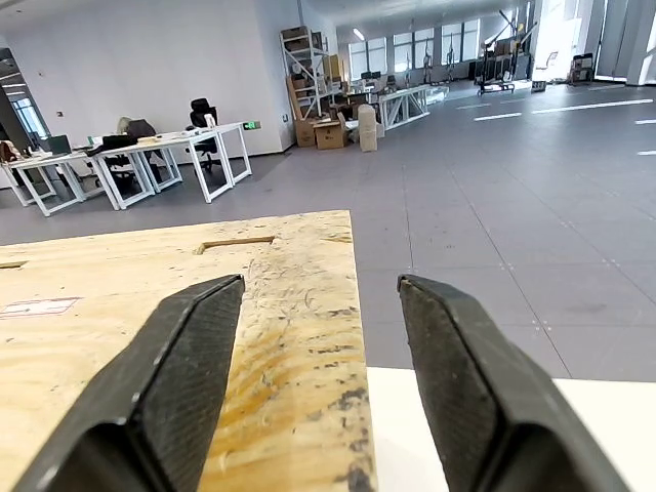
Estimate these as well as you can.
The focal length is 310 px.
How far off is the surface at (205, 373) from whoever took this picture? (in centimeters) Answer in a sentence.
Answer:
The surface at (205, 373) sits 7.1cm from the camera.
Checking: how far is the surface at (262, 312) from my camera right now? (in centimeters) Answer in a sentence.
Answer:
The surface at (262, 312) sits 15.4cm from the camera.
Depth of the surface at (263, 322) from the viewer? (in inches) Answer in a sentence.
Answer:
The camera is separated from the surface at (263, 322) by 5.8in.
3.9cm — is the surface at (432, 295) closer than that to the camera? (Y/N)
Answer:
N
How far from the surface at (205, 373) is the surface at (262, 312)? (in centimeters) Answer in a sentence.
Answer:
The surface at (262, 312) and the surface at (205, 373) are 8.3cm apart.
